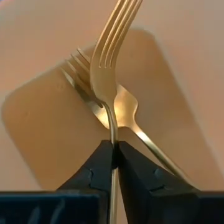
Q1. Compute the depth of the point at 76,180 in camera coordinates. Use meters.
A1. Approx. 0.063 meters.

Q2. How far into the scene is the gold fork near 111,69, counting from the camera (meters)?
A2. Approx. 0.115 meters.

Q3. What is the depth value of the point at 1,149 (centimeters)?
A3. Approx. 12.0 centimeters.

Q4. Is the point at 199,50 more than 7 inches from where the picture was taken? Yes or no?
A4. No.

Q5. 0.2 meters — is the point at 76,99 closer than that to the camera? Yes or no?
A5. Yes.

